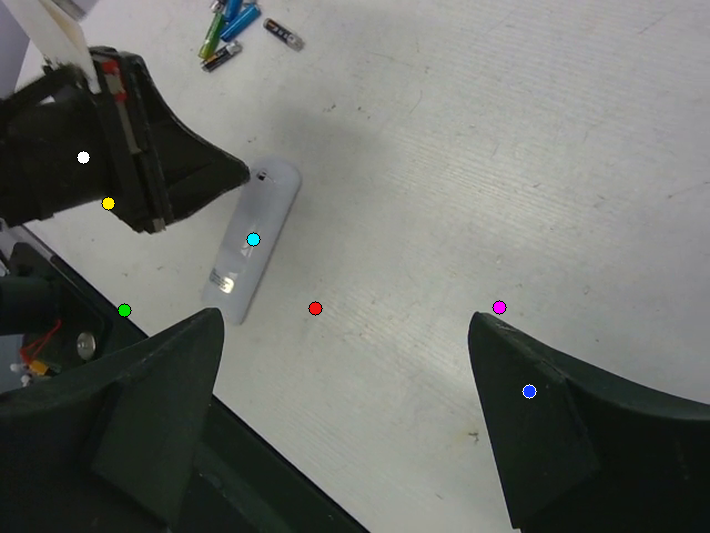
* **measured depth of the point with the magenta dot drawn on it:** 27.9 cm
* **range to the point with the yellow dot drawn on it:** 27.3 cm
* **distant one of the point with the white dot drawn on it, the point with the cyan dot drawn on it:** the point with the cyan dot drawn on it
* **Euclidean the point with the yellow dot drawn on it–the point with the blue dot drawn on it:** 27.0 cm
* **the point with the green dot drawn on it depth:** 44.5 cm
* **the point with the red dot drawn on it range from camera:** 34.2 cm
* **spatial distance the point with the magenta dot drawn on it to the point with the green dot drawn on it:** 36.8 cm
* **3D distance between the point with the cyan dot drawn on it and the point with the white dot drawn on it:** 14.1 cm
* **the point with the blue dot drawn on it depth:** 9.8 cm
